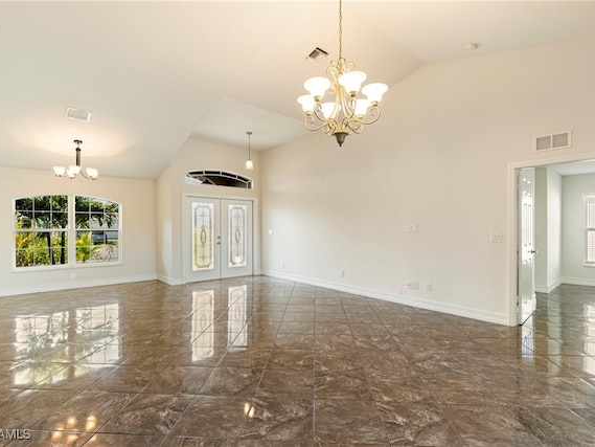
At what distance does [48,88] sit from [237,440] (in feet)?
16.3

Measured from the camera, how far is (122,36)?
3272 millimetres

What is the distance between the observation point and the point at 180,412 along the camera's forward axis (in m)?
2.11

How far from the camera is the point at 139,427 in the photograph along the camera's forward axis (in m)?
1.95

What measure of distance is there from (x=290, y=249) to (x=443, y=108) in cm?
446

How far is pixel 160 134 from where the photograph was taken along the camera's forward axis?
5.55m

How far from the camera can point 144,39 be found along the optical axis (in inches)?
131

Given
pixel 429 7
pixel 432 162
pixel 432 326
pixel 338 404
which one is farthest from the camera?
pixel 432 162

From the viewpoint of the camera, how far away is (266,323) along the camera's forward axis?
4.02 meters

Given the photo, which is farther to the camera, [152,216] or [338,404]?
[152,216]

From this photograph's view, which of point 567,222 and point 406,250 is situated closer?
point 406,250

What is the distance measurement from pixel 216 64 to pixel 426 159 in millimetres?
3430

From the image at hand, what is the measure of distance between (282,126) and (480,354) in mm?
5132

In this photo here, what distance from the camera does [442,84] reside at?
4433 millimetres

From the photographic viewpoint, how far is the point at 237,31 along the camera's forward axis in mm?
3313

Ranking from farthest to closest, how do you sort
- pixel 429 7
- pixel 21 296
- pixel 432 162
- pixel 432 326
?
pixel 21 296
pixel 432 162
pixel 432 326
pixel 429 7

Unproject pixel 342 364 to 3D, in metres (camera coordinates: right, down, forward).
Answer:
(0.44, 1.39, 2.83)

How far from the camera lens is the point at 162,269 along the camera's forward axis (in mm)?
7108

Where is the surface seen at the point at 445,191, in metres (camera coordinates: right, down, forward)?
(2.28, -0.50, 4.46)

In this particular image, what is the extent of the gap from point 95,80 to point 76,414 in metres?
4.09

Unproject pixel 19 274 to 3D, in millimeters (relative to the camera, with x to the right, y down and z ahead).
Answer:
(-5636, 1038, 5761)

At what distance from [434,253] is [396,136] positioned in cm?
207

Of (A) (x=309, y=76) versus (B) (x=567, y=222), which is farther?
(B) (x=567, y=222)
